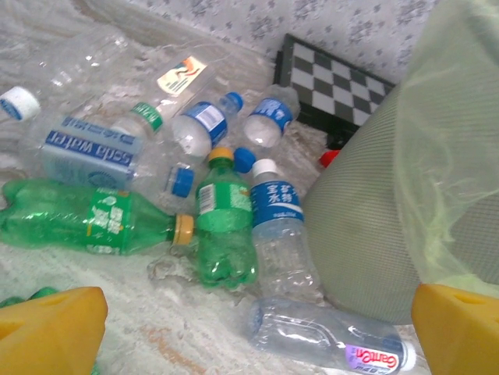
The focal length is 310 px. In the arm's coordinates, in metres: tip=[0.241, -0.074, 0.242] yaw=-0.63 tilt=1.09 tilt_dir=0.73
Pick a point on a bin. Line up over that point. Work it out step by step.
Bin: at (366, 234)
Spot straight below the gripper: (159, 364)
Error right in the image ≈ 0.152 m
Error up in the image ≈ 0.100 m
Image right, in the arm's axes = (cos(yaw), sin(yaw)) = (cos(-0.63), sin(-0.63)) = (0.808, -0.589)
Image up, in the arm's axes = (-sin(yaw), cos(yaw)) = (0.589, 0.808)
Move = error right × image right + error up × image up = 0.152 × (0.808, -0.589) + 0.100 × (0.589, 0.808) = (0.182, -0.009) m
New position = tip + move = (0.241, -0.074) + (0.182, -0.009) = (0.423, -0.083) m
Distance to move = √(0.182² + (-0.009)²) = 0.182 m
Lined up before moving (within 0.02 m)? 0.182 ≥ 0.02, so no
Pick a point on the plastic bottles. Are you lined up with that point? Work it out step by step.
Plastic bottles: at (224, 226)
Spot straight below the gripper: (159, 364)
Error right in the image ≈ 0.037 m
Error up in the image ≈ 0.119 m
Image right, in the arm's axes = (cos(yaw), sin(yaw)) = (cos(-0.63), sin(-0.63)) = (0.808, -0.589)
Image up, in the arm's axes = (-sin(yaw), cos(yaw)) = (0.589, 0.808)
Move = error right × image right + error up × image up = 0.037 × (0.808, -0.589) + 0.119 × (0.589, 0.808) = (0.100, 0.074) m
New position = tip + move = (0.241, -0.074) + (0.100, 0.074) = (0.341, 0.000) m
Distance to move = √(0.100² + 0.074²) = 0.124 m
Lined up (within 0.02 m)? 0.124 ≥ 0.02, so no
